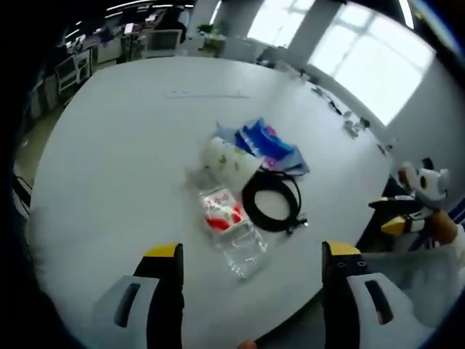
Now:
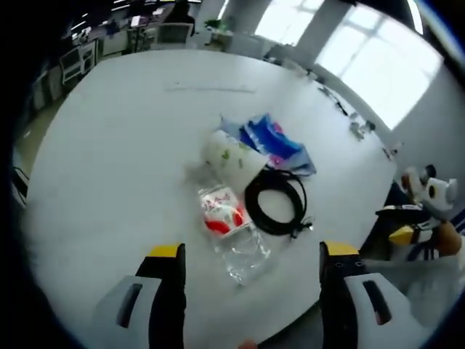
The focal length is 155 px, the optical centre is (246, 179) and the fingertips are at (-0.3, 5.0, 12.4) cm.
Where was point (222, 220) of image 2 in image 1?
[222, 217]
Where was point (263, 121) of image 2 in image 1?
[257, 126]
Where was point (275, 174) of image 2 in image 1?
[269, 175]
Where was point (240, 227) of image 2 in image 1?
[239, 223]
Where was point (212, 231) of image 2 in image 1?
[213, 228]
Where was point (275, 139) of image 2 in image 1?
[269, 142]
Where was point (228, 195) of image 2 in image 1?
[226, 195]
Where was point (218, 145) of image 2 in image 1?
[215, 151]
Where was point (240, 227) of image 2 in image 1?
[238, 224]
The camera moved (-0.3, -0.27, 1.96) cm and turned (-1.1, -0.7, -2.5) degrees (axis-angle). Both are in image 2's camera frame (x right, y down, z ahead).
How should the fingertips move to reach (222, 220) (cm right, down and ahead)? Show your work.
In image 1: (222, 217)
Lens distortion: small
Without the rotation = (222, 217) rotated by (1.1, 0.7, 2.5) degrees = (222, 213)
Disparity in y = 213 - 220 = -7 px, too small to triangulate
Estimated depth ≈ 15.7 cm
Right of the camera ≈ -2.6 cm
Down from the camera ≈ 4.3 cm
From the fingertips = (right, down, depth) - fingertips = (-2.6, 4.3, 15.7) - (-0.3, 5.0, 12.4) = (-2.3, -0.7, 3.3) cm
Between the fingers? no
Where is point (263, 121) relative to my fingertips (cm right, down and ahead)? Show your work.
In image 1: (257, 126)
Lens distortion: small
Without the rotation = (257, 126) rotated by (1.1, 0.7, 2.5) degrees = (261, 123)
Disparity in x = 261 - 263 = -2 px, too small to triangulate
Estimated depth ≈ 31.6 cm
Right of the camera ≈ 3.5 cm
Down from the camera ≈ -12.4 cm
From the fingertips = (right, down, depth) - fingertips = (3.5, -12.4, 31.6) - (-0.3, 5.0, 12.4) = (3.8, -17.4, 19.2) cm
Between the fingers? no
